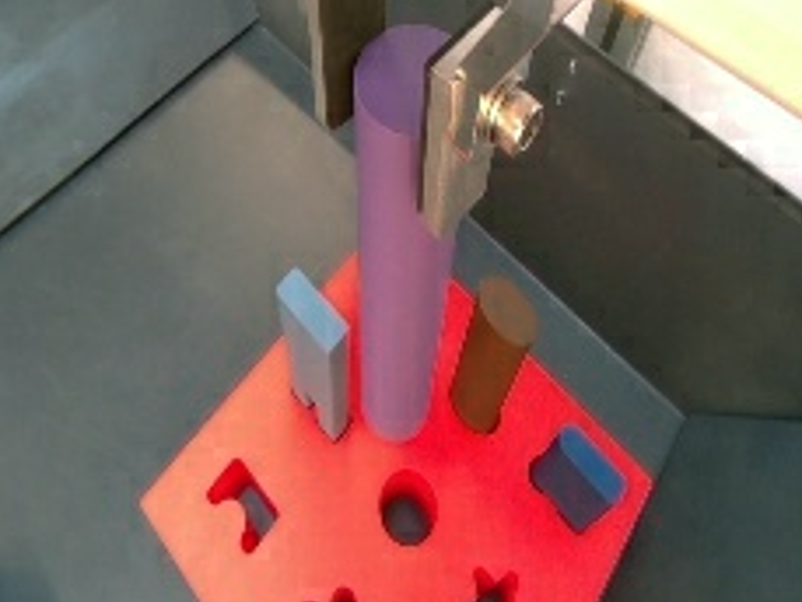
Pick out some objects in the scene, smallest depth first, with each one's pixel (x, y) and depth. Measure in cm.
1. light blue block: [313, 330], 27.4 cm
2. brown cylinder: [502, 330], 27.7 cm
3. dark blue block: [583, 484], 30.3 cm

